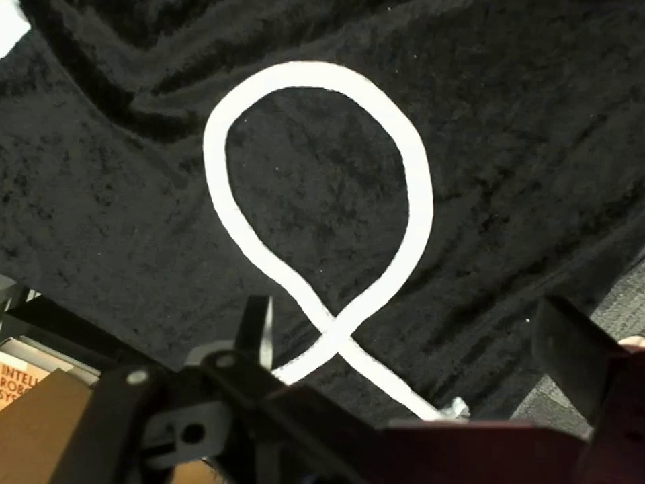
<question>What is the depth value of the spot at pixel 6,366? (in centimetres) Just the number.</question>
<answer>85.0</answer>
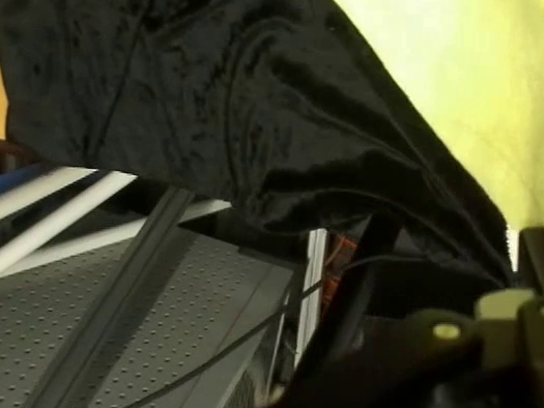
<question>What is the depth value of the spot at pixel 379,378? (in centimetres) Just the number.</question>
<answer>10.7</answer>
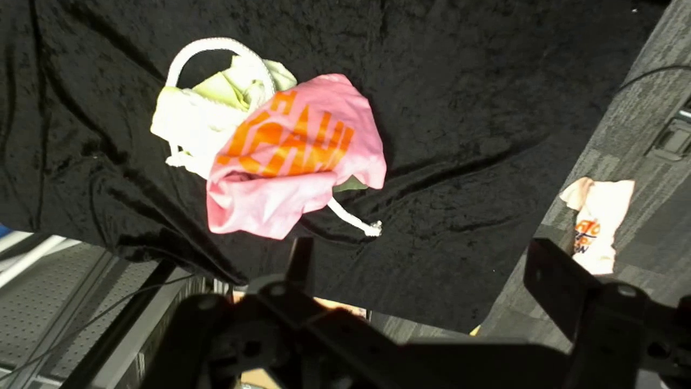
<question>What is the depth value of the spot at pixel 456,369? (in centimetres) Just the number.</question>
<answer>8.6</answer>
